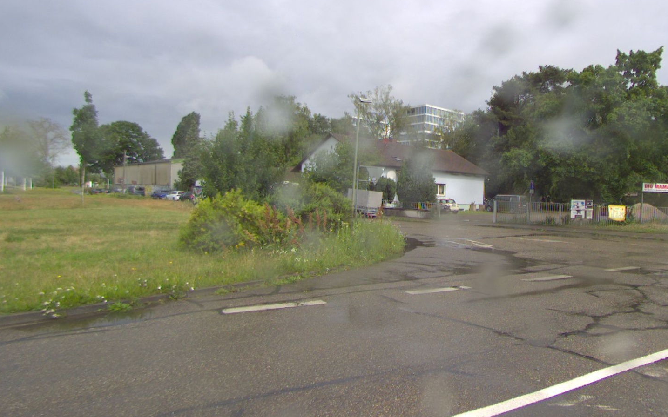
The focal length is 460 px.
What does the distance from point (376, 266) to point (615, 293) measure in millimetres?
6871

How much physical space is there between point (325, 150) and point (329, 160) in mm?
8665

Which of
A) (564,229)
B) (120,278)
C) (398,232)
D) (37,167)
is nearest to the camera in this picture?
(120,278)

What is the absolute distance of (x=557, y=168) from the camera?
23.9m

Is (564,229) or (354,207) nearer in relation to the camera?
(354,207)

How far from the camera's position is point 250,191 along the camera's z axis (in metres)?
13.4

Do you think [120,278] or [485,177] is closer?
[120,278]

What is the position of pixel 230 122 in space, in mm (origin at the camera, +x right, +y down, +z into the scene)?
(-2932, -2384, 13477)

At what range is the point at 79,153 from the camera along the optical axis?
28.9 metres

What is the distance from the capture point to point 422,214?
33.5 meters

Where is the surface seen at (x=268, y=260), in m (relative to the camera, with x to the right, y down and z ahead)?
(-1.27, 0.98, 9.19)

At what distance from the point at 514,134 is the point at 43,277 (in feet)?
202

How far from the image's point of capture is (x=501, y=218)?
2834 cm

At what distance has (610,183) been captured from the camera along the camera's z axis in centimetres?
2452

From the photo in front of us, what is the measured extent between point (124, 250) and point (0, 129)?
50839 millimetres

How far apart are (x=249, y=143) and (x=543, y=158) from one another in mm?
17413

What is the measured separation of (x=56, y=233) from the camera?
12.6 metres

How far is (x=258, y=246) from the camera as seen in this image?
10923 mm

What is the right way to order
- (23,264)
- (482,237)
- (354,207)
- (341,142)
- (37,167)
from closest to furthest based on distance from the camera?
(23,264) → (482,237) → (354,207) → (341,142) → (37,167)

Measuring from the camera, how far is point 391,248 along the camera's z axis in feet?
46.4

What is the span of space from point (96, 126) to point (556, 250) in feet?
89.8

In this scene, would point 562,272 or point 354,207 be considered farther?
point 354,207

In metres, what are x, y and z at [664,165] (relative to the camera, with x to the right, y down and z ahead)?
(19.85, -2.49, 25.79)
